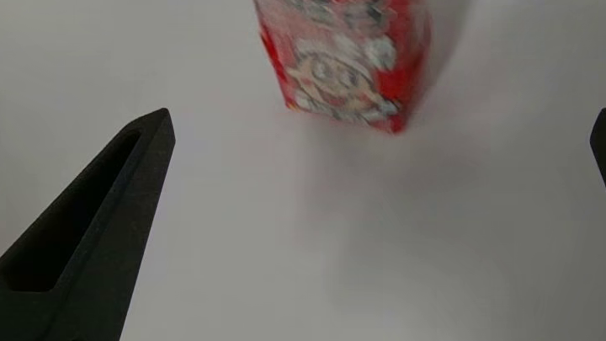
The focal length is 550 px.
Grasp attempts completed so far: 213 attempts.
Which is further off, the surface at column 443, row 37 or the spot at pixel column 337, row 17?
Answer: the surface at column 443, row 37
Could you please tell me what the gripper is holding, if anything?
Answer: Nothing, it's empty
the depth at the surface at column 461, row 189?
Answer: roughly 0.208m
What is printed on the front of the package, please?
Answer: A cartoon face
What depth does the camera see the surface at column 421, row 219 at?
Answer: roughly 0.207m
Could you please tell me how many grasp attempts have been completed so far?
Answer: So far, 213 grasp attempts have been completed.
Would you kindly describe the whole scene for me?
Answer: A red package with a cartoon face sits on a plain pale surface near the top of the view, looking slightly blurry. Dark gripper fingers show at the left and right edges, with open space between them. Soft shadows fall across the surface.
What's the length of the vector from the spot at pixel column 337, row 17 to the surface at column 421, row 219?
Answer: roughly 0.089m
